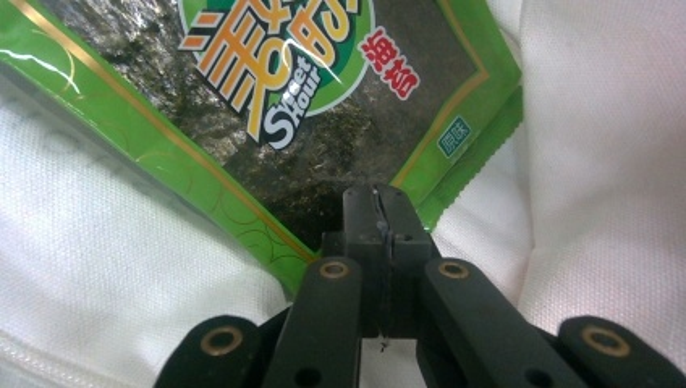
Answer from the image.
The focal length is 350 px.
### what depth is the spot at pixel (657, 177) at
Answer in mm. No need to be exact.
89

### From where this photo was taken, how far away is the spot at pixel (80, 156)? Answer in mm. No need to be exact.
94

### the spot at pixel (36, 259) further from lens than the spot at pixel (471, 290)
yes

### What's the z-distance of the spot at pixel (135, 261) from the camera? Answer in mm. No need to be exact.
91

### How far does the spot at pixel (546, 238) lie from the point of view of this shot? Answer in mm. No need to be exact.
111

### In the actual world, the spot at pixel (80, 156) is how far from the spot at pixel (135, 261)? Answer in mm. No need to be exact.
33

### For this image, is the spot at pixel (271, 167) less than 60mm away from the camera?
no

